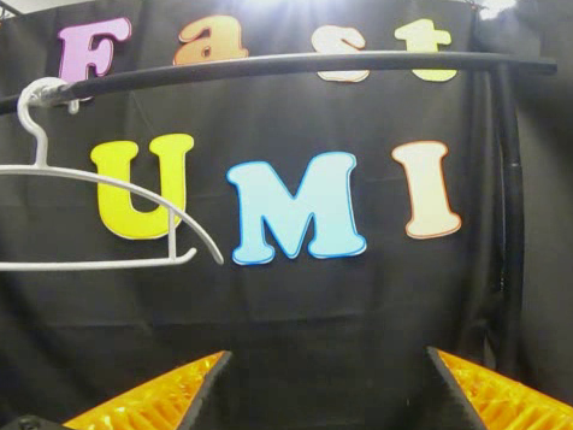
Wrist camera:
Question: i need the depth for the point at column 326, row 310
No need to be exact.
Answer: Close to 90 cm.

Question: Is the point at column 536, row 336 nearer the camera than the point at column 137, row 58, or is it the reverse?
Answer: The point at column 536, row 336 is nearer.

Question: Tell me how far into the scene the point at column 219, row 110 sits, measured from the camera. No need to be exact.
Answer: Around 104 cm.

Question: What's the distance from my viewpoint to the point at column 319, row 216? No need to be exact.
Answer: I'd say 96 cm.

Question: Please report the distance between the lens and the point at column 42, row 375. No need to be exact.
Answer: Its depth is about 81 cm.

